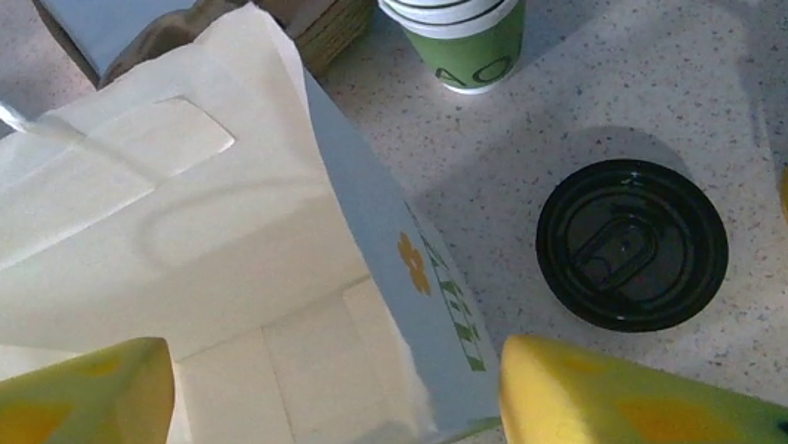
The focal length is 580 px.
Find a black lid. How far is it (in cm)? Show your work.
Position in the image: (630, 237)
Endpoints: (632, 160), (632, 330)
Apparent size = 330 − 160 = 170 px
Physical size ≈ 8.8 cm
Depth = focal length × physical size ÷ apparent size = 580 × 8.8 ÷ 170 = 30.0 cm
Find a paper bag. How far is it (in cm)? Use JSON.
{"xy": [216, 215], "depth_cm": 24.4}
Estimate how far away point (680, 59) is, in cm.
36.1
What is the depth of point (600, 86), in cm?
37.3
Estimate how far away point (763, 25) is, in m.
0.351
